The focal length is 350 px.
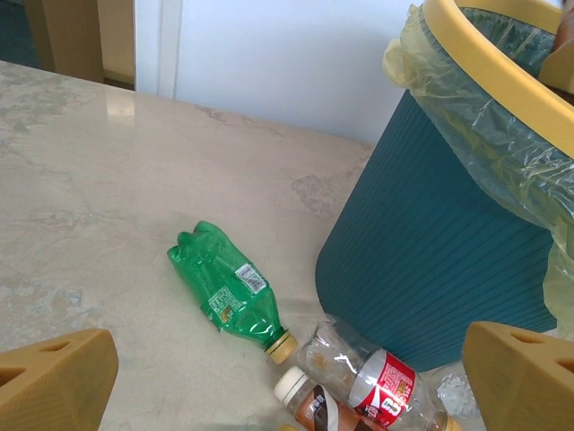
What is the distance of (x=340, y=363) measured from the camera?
1.059ft

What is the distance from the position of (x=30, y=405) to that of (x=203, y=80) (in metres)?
0.569

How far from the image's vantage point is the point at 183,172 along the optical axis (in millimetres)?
468

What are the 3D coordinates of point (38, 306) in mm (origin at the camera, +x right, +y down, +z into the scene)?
(-223, 85, 314)

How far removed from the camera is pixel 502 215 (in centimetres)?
19.8

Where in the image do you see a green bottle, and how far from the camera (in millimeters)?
[224,288], 344 millimeters

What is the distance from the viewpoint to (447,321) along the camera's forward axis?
275 mm

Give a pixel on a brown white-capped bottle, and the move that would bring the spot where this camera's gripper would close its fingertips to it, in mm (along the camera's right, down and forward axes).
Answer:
(309, 404), offset (22, 130, 205)

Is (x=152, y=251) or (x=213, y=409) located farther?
(x=152, y=251)

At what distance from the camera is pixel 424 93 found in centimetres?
19.7

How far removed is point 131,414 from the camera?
286 millimetres

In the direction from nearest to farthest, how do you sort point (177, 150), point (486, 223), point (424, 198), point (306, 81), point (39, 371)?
point (39, 371), point (486, 223), point (424, 198), point (177, 150), point (306, 81)

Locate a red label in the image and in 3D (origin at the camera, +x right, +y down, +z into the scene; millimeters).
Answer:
(381, 382), at (86, 149, 304)

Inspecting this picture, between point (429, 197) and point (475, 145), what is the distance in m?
0.066

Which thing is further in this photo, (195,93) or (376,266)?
(195,93)

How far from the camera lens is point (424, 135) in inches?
9.22

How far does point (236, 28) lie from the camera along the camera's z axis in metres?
0.507

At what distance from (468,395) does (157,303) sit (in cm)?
31.7

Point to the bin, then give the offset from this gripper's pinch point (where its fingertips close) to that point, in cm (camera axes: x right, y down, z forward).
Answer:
[485,63], offset (9.7, -10.6, 7.3)

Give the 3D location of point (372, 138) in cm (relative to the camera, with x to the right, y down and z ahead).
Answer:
(16.9, -14.1, 66.1)

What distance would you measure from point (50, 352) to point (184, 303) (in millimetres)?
291
